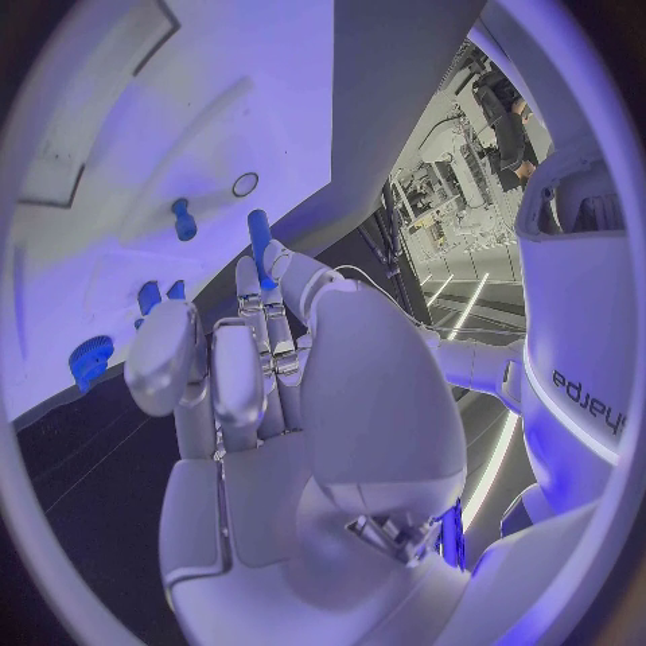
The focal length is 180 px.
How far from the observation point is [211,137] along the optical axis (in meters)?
0.07

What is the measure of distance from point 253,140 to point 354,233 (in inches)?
23.23

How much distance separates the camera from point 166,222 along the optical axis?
0.09m

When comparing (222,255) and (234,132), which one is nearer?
(234,132)

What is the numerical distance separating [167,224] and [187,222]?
26 millimetres

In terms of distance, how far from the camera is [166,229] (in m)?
0.10

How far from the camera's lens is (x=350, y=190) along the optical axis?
278 millimetres

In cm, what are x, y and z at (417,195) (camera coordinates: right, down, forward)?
(200.3, -200.3, 292.7)

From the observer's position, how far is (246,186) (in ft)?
0.41

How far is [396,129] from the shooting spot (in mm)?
165

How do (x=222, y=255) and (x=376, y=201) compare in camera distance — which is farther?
(x=376, y=201)

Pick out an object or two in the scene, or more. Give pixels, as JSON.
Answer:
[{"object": "blue peg", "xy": [257, 236]}]

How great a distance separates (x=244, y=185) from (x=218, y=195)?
0.02 meters

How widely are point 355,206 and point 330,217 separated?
0.273 ft

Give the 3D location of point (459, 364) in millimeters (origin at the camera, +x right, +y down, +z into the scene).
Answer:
(321, 75, 328)

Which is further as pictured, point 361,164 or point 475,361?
point 475,361

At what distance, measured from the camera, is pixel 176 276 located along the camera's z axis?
15.2 centimetres

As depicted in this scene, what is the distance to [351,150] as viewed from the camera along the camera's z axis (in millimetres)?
168
